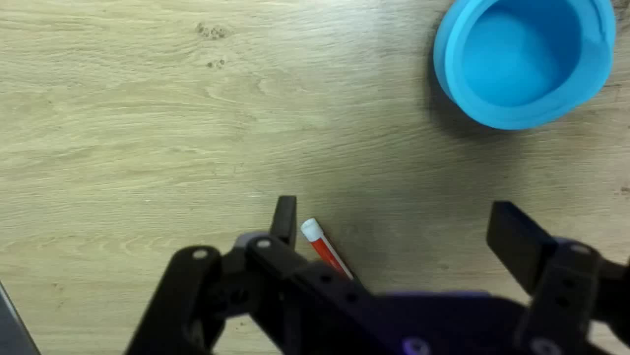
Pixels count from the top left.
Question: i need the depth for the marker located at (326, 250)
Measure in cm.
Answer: Approximately 37.4 centimetres.

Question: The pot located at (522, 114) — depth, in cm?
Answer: Approximately 26.7 centimetres.

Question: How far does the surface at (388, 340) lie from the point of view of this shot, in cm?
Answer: Approximately 7.0 centimetres.

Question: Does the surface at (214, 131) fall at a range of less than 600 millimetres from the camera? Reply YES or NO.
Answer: YES.

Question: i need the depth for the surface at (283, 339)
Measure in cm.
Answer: Approximately 10.3 centimetres.

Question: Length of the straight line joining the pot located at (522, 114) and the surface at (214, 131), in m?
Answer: Approximately 0.260 metres.

